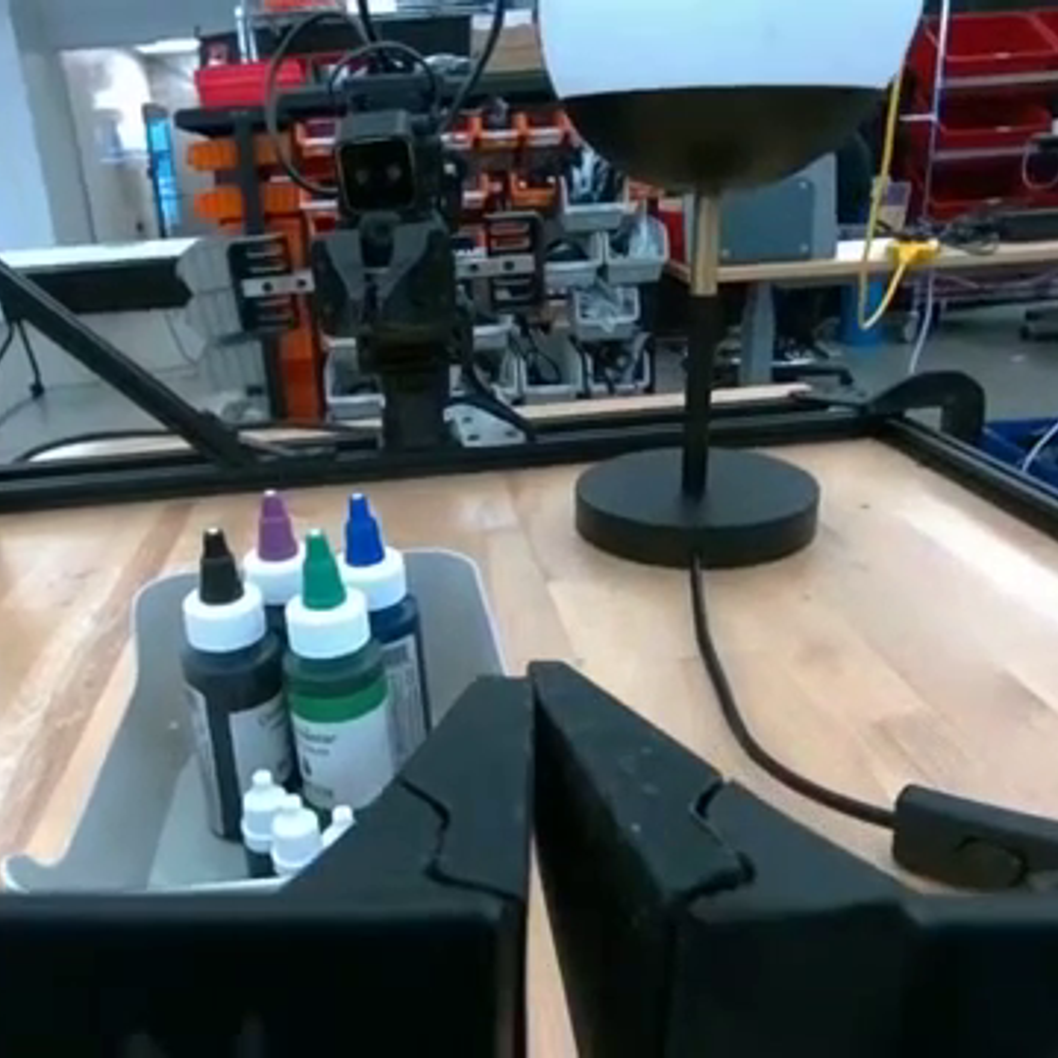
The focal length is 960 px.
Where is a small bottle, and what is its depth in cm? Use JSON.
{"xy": [230, 656], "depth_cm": 33.4}
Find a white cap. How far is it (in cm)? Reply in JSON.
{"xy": [327, 633], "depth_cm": 31.7}
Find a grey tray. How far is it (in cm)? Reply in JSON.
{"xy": [145, 847], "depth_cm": 34.2}
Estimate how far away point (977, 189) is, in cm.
354.0
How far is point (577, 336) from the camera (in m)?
2.256
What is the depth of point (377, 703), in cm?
32.8
